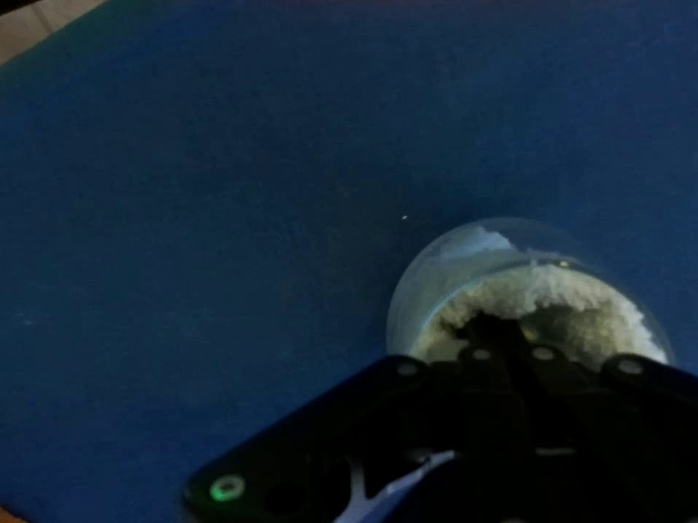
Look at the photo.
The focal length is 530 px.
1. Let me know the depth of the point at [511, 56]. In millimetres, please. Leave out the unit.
221
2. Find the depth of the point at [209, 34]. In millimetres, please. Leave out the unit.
234
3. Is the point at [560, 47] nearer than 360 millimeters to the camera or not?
Yes.
